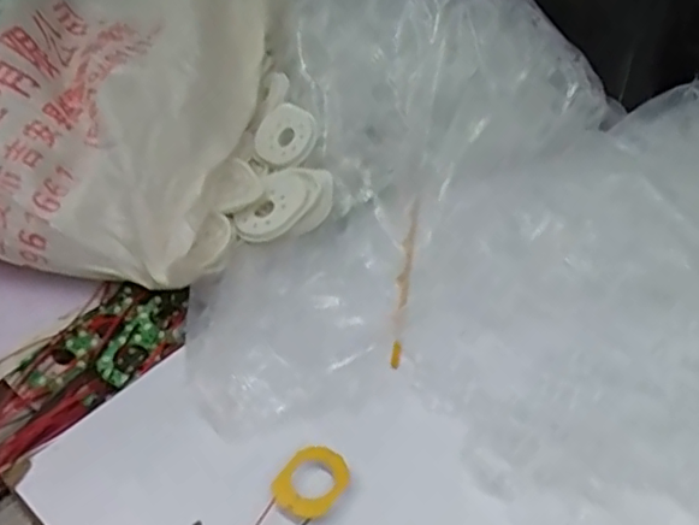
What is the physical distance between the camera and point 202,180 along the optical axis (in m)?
0.46

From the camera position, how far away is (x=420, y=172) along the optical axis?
0.49 metres

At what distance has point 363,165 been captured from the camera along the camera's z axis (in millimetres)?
514

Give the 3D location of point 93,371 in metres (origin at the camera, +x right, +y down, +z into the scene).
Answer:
(-0.158, 0.067, 0.427)

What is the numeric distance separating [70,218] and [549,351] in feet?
1.04

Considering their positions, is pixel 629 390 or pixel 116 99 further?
pixel 116 99

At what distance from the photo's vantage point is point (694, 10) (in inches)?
24.40

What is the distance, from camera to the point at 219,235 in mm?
439

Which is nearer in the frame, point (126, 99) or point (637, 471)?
point (637, 471)

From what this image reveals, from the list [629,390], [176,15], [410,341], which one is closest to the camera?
[629,390]

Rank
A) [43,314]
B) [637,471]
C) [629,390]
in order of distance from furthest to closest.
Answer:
[43,314] > [629,390] > [637,471]

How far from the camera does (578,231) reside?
0.43 m

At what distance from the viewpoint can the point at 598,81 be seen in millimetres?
551

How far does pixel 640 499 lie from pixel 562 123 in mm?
302

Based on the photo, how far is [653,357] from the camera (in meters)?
0.39

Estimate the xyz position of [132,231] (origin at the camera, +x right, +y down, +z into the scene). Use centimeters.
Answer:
(-14.3, -2.0, 45.7)

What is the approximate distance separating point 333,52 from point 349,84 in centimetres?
2.7

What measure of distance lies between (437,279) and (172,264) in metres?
0.17

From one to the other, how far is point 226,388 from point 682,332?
0.26 meters

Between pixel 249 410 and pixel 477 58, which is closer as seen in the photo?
pixel 249 410

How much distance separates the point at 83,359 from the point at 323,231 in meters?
0.17

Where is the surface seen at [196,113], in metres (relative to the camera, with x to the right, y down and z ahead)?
(-0.109, -0.106, 0.495)

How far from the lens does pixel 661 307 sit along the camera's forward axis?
0.40m
